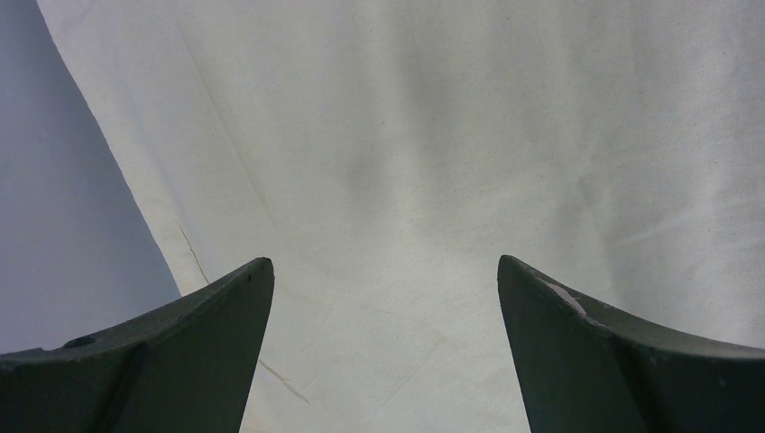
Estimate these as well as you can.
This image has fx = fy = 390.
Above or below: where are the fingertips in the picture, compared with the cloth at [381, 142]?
below
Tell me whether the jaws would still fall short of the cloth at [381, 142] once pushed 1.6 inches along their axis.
yep
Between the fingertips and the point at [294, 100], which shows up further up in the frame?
the point at [294, 100]
